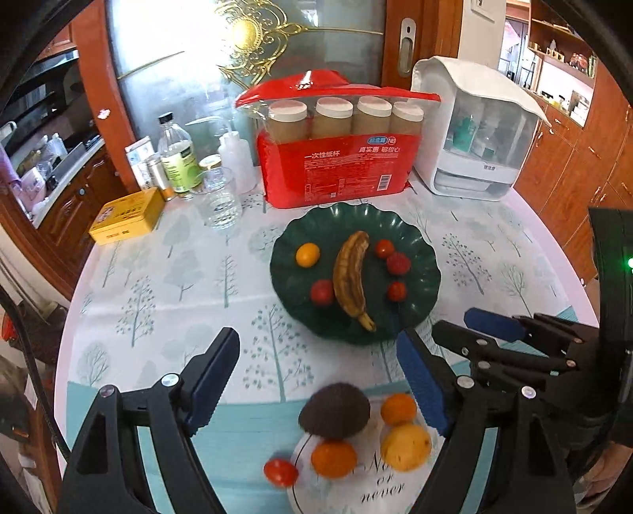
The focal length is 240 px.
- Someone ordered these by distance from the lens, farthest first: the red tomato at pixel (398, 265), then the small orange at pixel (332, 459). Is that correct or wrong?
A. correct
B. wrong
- A.
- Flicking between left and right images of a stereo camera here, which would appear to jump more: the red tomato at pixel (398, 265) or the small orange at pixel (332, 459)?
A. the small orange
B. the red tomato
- A.
